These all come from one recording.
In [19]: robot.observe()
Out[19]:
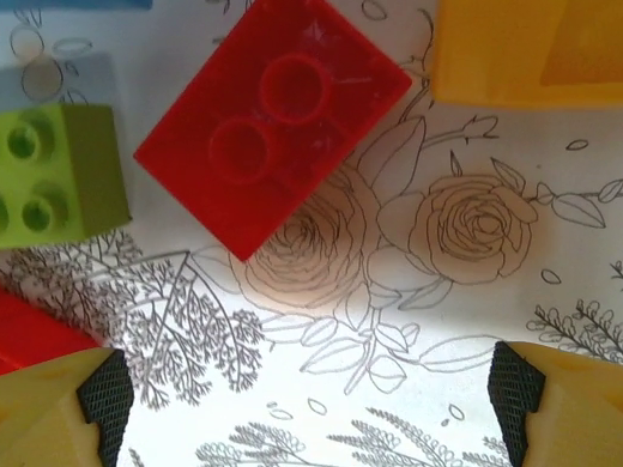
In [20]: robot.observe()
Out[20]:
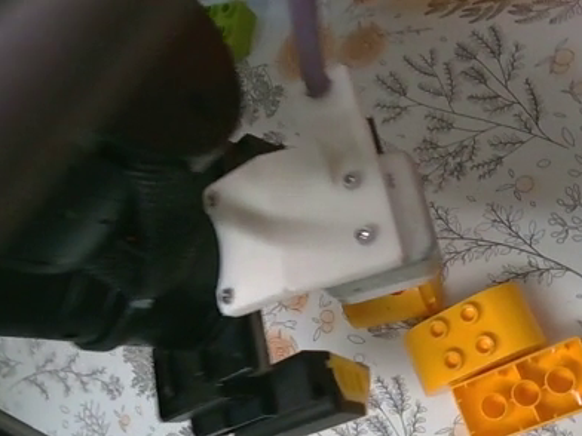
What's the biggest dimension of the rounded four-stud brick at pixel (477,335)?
Best guess, 5.9 cm.
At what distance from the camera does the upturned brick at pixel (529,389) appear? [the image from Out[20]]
Close to 26.7 cm.
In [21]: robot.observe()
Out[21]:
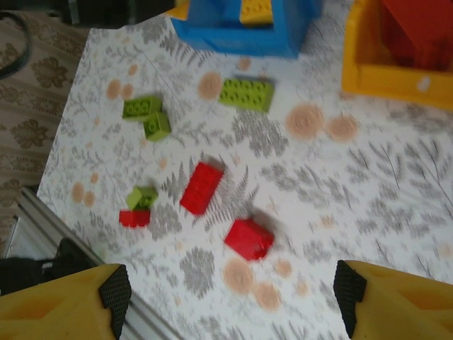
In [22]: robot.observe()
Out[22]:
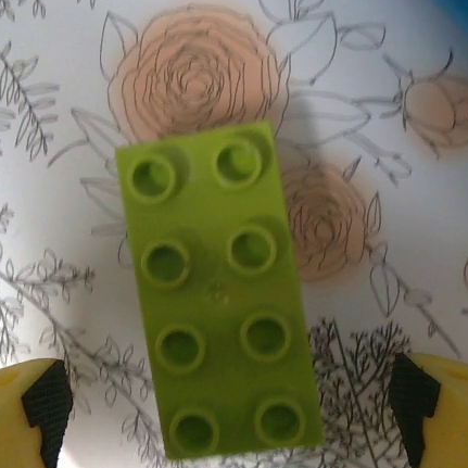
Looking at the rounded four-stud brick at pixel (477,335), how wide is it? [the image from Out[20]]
Close to 3.3 cm.
